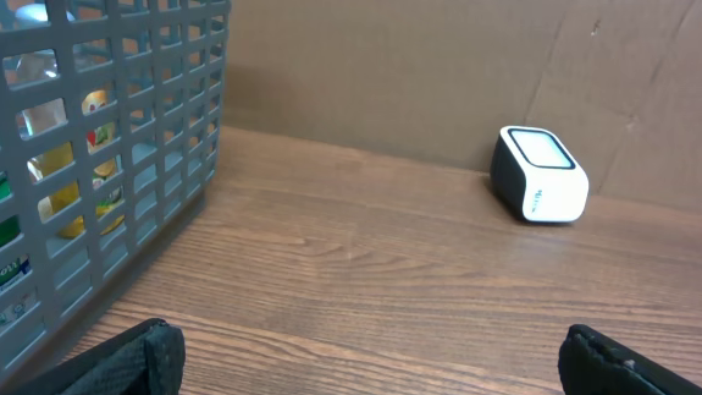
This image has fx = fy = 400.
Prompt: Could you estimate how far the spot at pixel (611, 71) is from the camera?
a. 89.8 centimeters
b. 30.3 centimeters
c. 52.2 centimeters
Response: c.

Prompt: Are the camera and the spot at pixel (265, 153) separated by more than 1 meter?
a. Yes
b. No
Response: b.

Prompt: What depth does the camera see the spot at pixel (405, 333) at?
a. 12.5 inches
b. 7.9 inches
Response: a.

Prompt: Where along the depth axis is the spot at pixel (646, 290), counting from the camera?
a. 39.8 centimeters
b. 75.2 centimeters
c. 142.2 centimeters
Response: a.

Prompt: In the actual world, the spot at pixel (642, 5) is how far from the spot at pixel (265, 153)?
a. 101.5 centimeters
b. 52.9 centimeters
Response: b.

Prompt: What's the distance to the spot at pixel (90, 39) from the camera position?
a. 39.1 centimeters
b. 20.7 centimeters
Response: b.

